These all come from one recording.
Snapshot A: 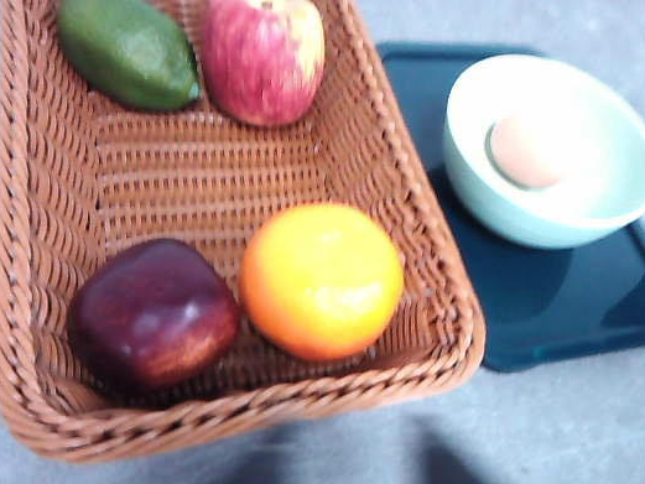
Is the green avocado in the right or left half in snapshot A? left
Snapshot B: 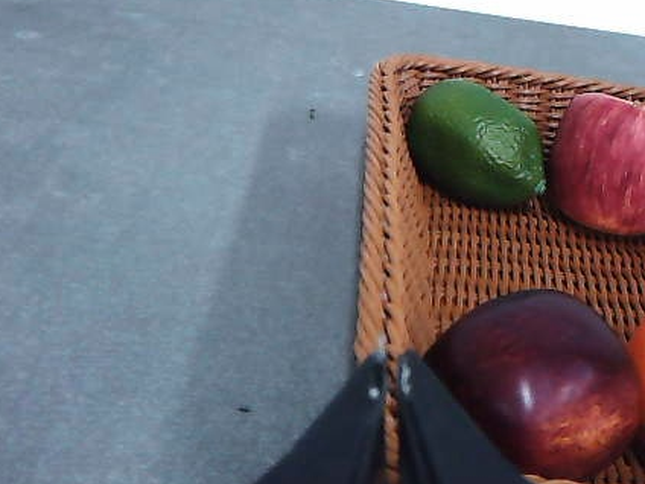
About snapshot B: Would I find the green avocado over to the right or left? right
